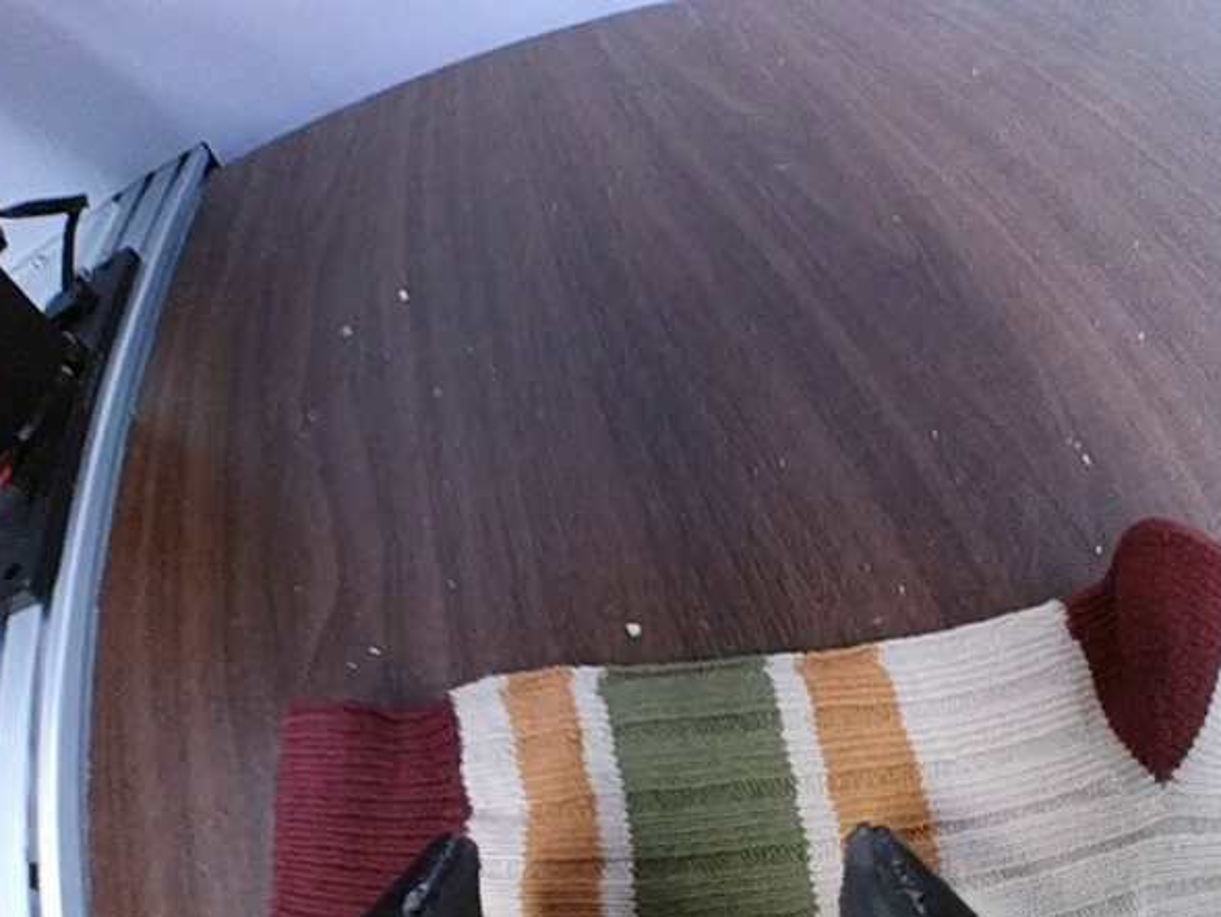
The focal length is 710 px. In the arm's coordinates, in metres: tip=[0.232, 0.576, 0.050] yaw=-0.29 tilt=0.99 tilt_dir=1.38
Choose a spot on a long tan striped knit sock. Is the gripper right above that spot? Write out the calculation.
Long tan striped knit sock: pixel (1089, 756)
Going straight down, the gripper lands at: (680, 875)
Offset right in the image ≈ 0.076 m
Offset up in the image ≈ 0.012 m
Image right, in the arm's axes = (cos(yaw), sin(yaw)) = (cos(-0.29), sin(-0.29)) = (0.958, -0.286)
Image up, in the arm's axes = (-sin(yaw), cos(yaw)) = (0.286, 0.958)
Move = offset right × image right + offset up × image up = 0.076 × (0.958, -0.286) + 0.012 × (0.286, 0.958) = (0.076, -0.010) m
Target = tip + move = (0.232, 0.576) + (0.076, -0.010) = (0.308, 0.566) m
Distance to move = √(0.076² + (-0.010)²) = 0.077 m
Lined up (within 0.02 m)? 0.077 ≥ 0.02, so no
